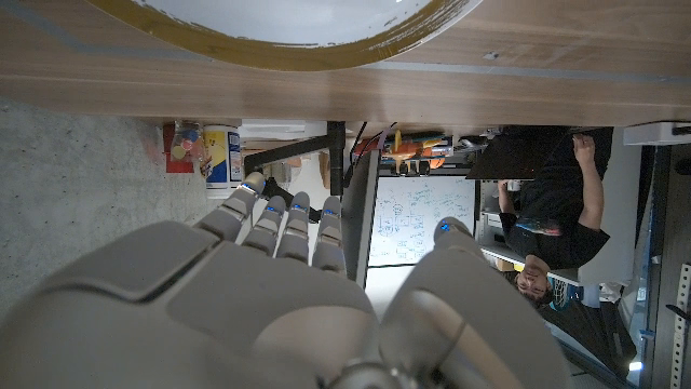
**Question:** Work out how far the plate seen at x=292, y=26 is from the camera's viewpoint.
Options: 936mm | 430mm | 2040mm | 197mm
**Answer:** 197mm

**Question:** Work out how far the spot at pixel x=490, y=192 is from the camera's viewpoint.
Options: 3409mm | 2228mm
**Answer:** 2228mm

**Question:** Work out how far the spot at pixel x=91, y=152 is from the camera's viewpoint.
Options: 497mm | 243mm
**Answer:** 497mm

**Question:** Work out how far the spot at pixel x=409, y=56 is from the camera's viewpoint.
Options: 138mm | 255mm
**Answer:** 255mm

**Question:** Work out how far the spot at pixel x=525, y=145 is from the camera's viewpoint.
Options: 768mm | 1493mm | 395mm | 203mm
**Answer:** 768mm

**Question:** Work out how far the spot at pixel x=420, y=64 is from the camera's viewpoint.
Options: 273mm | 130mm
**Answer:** 273mm

